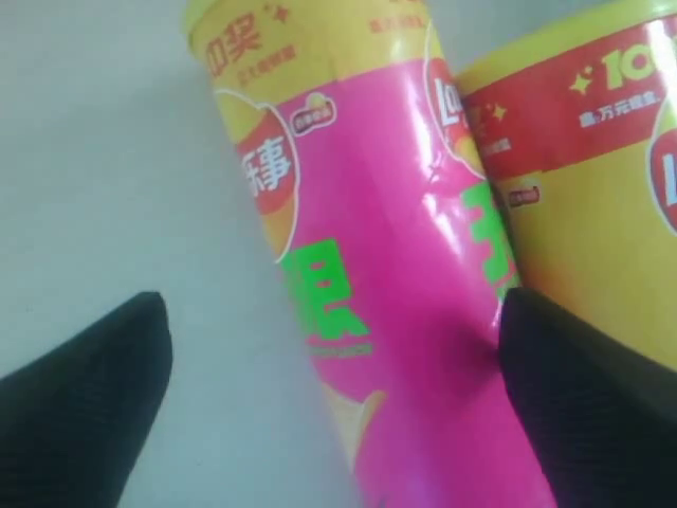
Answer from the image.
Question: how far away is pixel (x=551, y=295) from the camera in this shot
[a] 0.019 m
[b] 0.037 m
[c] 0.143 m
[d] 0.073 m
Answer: [c] 0.143 m

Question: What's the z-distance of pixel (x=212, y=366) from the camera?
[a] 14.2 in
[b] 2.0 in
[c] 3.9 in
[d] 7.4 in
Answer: [d] 7.4 in

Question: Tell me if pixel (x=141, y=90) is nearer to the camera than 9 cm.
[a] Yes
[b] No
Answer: [b] No

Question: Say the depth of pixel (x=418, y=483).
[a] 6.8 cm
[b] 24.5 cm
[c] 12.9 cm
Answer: [c] 12.9 cm

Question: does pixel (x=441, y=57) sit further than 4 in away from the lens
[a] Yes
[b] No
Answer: [a] Yes

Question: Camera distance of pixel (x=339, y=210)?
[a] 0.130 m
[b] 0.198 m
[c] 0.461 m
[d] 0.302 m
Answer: [a] 0.130 m

